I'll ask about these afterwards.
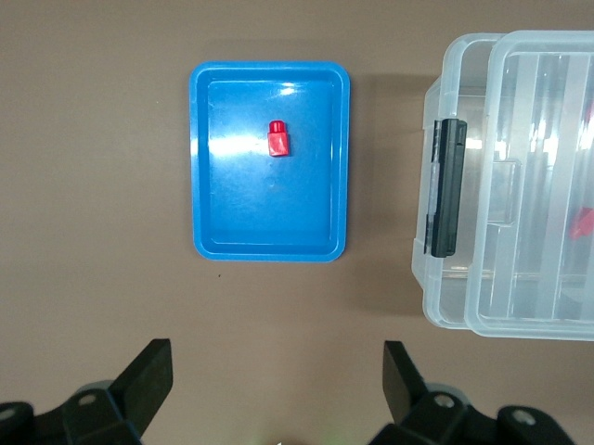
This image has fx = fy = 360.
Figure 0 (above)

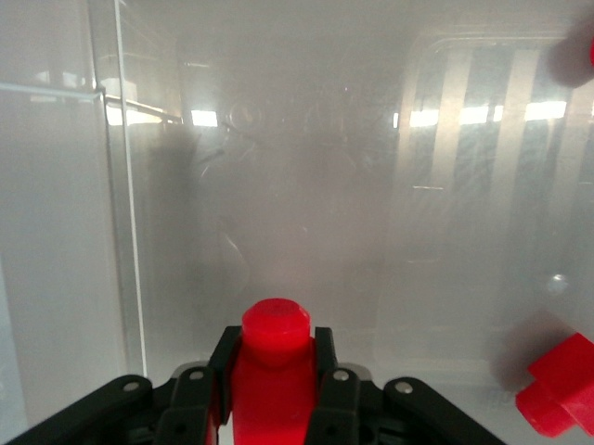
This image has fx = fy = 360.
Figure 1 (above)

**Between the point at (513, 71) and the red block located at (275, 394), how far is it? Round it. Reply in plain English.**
The distance is about 0.19 metres.

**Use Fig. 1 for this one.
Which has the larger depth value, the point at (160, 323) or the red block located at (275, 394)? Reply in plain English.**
The point at (160, 323).

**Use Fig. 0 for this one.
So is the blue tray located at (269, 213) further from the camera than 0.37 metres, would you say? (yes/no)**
yes

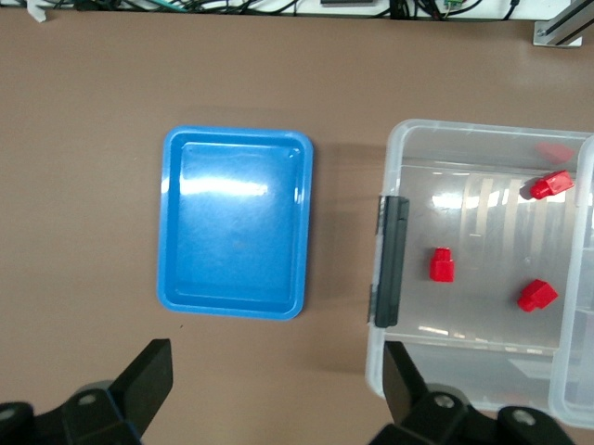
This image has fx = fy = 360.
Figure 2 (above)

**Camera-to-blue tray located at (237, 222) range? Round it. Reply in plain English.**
The camera is 0.66 metres from the blue tray located at (237, 222).

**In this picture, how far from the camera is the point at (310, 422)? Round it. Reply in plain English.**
It's 0.67 metres away.

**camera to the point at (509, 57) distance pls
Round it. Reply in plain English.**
Maybe 0.63 metres.

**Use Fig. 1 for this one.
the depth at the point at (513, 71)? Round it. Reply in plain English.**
Looks like 0.18 metres.

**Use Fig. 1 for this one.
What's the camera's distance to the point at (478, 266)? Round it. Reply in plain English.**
Maybe 0.21 metres.

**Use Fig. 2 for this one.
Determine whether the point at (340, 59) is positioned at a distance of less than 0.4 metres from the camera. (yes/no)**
no

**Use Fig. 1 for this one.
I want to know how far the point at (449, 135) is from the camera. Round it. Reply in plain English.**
It's roughly 0.19 metres from the lens.

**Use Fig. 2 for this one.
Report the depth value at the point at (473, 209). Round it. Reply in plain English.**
Roughly 0.64 metres.

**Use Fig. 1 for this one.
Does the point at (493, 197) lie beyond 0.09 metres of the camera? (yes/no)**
yes

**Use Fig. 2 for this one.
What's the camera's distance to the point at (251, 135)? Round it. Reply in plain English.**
Depth: 0.62 metres.

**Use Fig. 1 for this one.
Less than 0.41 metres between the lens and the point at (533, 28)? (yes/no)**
yes

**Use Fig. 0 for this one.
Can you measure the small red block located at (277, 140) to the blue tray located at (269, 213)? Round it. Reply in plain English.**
Just about 0.13 metres.

